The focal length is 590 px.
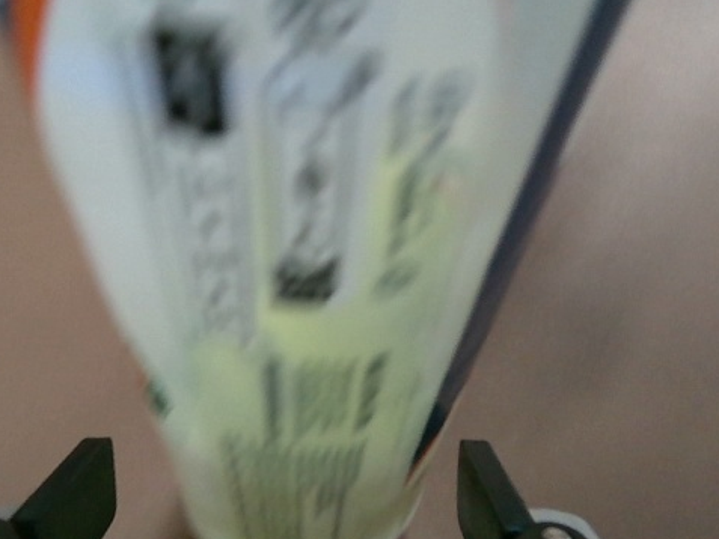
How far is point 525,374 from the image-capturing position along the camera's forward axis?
23.9 centimetres

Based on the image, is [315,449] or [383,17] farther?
[315,449]

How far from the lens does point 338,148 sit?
0.063 m

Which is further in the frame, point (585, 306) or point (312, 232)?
point (585, 306)

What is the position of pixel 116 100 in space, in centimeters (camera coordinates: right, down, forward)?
(-2.6, -1.8, 6.0)

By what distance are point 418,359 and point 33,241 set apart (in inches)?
9.13

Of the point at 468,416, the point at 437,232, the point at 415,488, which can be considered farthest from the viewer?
the point at 468,416

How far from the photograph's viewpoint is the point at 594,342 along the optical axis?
0.253m

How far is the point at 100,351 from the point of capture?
8.94 inches

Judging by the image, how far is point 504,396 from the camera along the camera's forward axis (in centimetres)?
23.1

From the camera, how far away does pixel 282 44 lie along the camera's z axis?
0.181 feet

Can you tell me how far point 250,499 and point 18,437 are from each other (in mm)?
124

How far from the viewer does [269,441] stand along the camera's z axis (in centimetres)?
10.6

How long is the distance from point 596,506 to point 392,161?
185 millimetres

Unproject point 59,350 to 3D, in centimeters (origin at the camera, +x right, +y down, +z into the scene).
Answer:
(-12.0, 3.2, 22.6)

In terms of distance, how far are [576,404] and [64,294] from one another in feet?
0.706

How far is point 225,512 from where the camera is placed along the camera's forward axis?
13.6cm

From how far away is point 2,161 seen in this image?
29.6 cm

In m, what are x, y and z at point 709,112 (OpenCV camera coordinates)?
(0.221, -0.100, 0.379)

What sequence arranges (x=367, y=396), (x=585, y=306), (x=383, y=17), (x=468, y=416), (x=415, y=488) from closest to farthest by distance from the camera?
(x=383, y=17), (x=367, y=396), (x=415, y=488), (x=468, y=416), (x=585, y=306)

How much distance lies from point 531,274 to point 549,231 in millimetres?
33

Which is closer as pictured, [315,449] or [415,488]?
[315,449]

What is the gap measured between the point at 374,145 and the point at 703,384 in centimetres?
23.3
